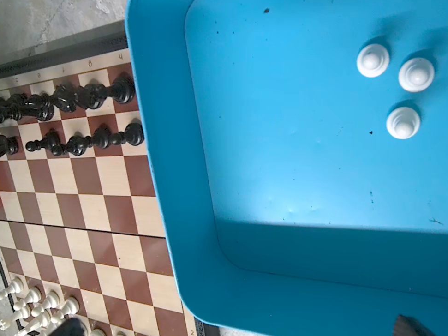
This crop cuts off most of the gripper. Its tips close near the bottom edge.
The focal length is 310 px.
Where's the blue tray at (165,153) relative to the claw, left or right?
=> left
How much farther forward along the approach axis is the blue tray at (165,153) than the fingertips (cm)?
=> 10.5
